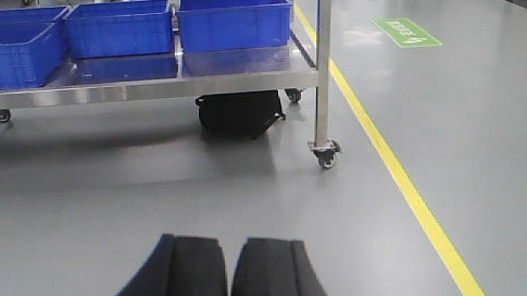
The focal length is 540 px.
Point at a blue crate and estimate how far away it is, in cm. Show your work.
Position in the image: (239, 20)
Edges: (179, 24), (291, 16)
Size in pixels = sqrt((291 - 179)^2 + (24 - 16)^2) = 112 px
Physical size ≈ 43.7 cm
Distance = focal length * physical size / size in pixels = 540 * 43.7 / 112 = 210.7 cm
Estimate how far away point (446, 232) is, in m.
1.634
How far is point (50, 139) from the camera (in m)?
2.336
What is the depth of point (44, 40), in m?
1.907
